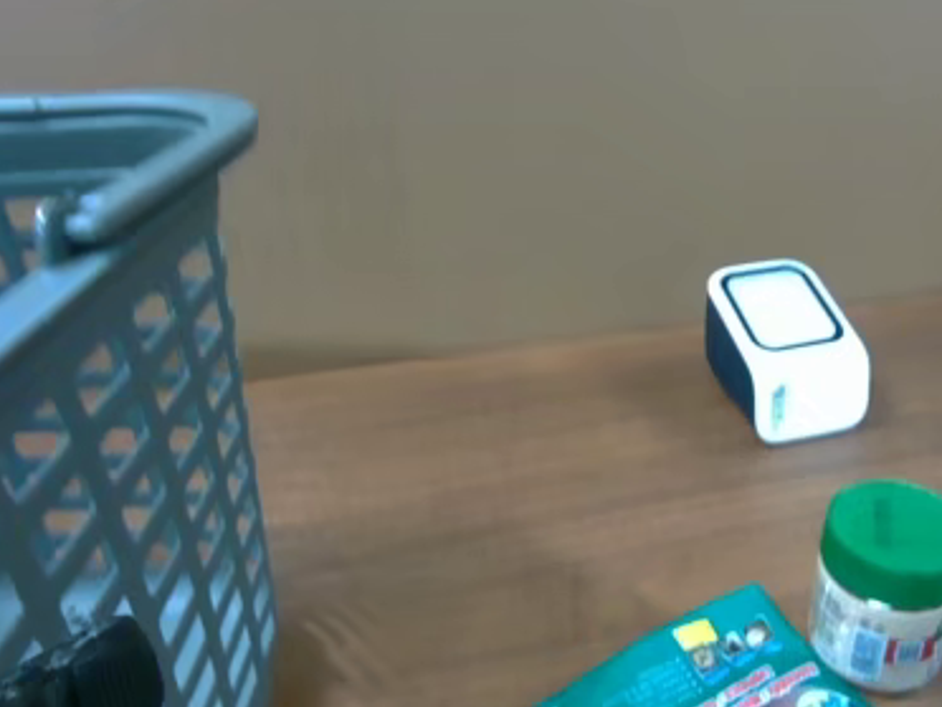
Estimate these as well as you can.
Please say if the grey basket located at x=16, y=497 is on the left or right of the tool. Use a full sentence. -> Horizontally, the grey basket is offset from the gripper to the left.
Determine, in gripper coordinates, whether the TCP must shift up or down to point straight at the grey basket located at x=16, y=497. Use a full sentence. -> For pointing at the grey basket located at x=16, y=497, the required vertical shift in the end effector's frame is down.
